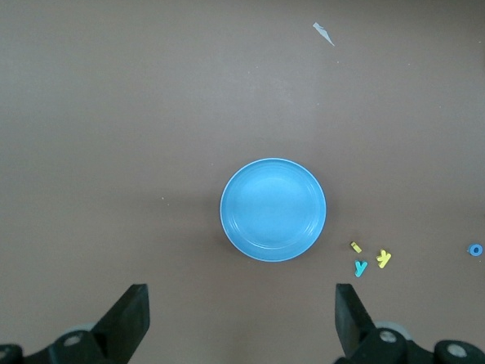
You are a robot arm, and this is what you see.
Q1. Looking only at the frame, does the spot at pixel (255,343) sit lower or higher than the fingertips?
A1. In the frame, the spot at pixel (255,343) appears lower than the fingertips.

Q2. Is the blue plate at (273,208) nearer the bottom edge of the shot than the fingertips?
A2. No.

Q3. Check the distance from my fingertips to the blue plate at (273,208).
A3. 447 mm from the fingertips.

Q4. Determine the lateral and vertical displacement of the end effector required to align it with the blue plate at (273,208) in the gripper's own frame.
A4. It's 31 mm to the right and 49 mm down.

